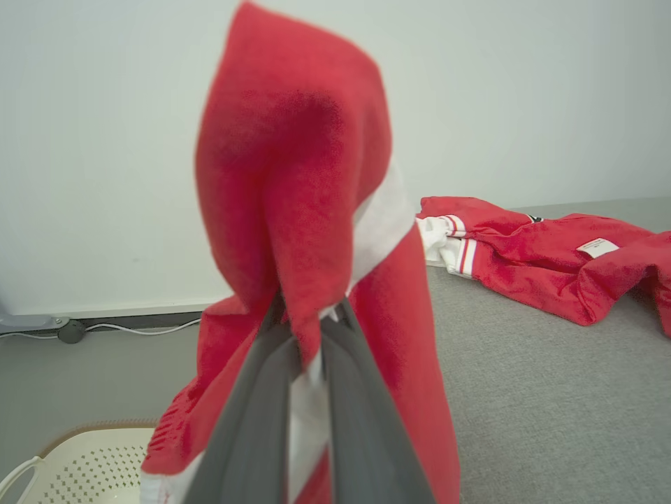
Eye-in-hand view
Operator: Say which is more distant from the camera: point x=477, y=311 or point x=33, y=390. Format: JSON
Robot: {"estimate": "point x=33, y=390"}
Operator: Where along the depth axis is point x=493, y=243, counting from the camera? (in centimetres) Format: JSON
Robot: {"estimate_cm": 38.2}
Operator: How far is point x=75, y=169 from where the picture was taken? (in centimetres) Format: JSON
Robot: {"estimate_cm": 59.7}
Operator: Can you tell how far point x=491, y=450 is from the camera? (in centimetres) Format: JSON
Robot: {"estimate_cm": 23.5}
